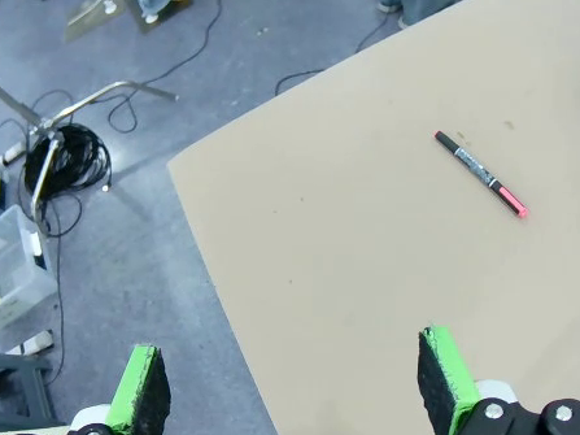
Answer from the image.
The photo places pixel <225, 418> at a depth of 1.32 m.
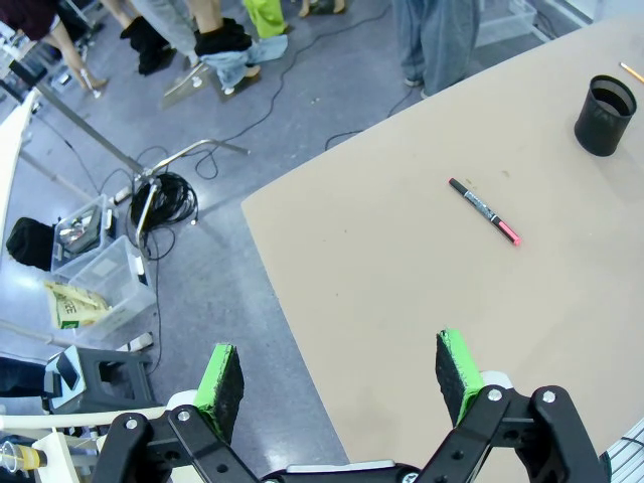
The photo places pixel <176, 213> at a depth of 1.83 m.
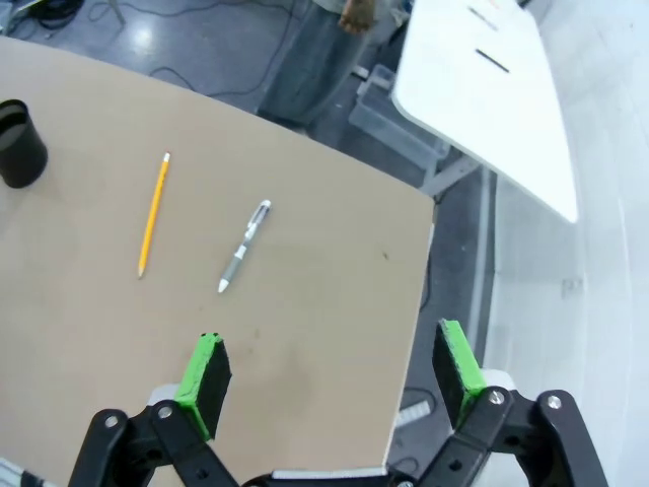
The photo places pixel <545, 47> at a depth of 1.84 m.
